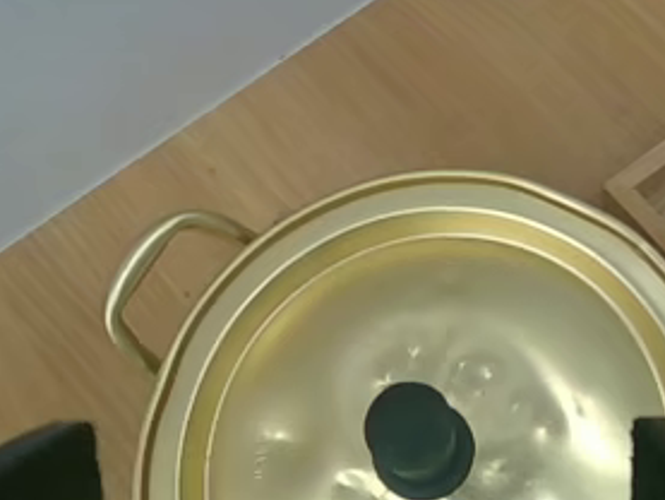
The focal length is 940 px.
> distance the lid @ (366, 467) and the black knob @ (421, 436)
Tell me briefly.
roughly 3.0 centimetres
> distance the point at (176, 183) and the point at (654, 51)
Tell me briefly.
roughly 20.8 centimetres
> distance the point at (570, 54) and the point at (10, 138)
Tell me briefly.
roughly 22.6 centimetres
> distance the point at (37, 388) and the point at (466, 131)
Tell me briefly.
roughly 19.8 centimetres
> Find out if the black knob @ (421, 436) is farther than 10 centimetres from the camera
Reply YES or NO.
YES
